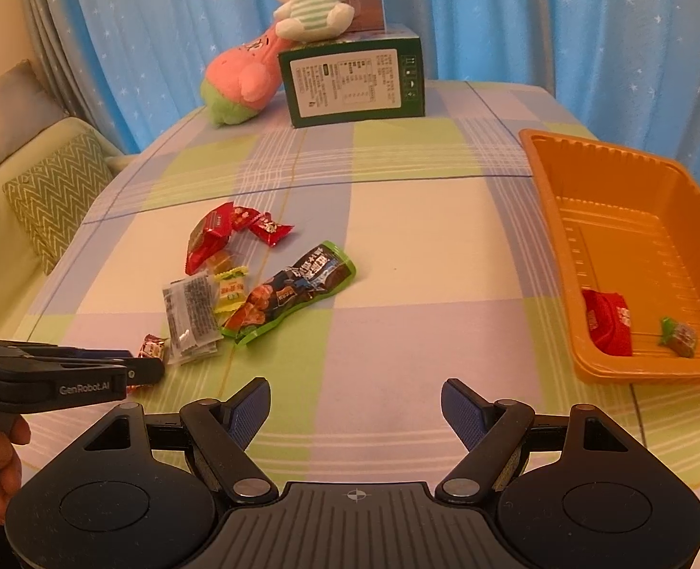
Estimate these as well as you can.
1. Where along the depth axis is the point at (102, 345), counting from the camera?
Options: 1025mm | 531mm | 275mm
275mm
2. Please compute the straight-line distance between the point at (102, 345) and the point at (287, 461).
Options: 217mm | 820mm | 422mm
217mm
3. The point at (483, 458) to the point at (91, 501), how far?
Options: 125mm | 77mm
77mm
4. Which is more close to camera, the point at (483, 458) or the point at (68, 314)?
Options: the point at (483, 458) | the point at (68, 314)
the point at (483, 458)
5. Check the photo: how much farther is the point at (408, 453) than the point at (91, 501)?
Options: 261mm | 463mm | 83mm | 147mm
147mm
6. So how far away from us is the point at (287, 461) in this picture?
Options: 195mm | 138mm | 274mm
195mm
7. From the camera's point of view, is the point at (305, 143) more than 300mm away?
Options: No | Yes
Yes
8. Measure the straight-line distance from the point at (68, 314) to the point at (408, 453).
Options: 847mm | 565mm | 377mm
377mm
